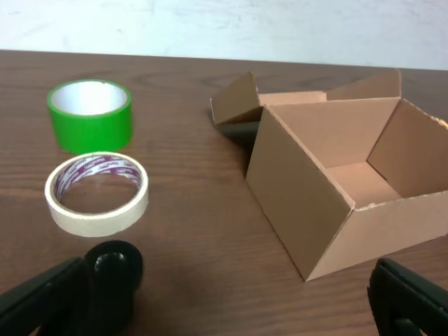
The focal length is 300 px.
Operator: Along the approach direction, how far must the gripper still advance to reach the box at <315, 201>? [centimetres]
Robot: 12.8
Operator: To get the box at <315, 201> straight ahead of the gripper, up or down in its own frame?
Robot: down
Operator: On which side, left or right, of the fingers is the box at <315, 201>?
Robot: right
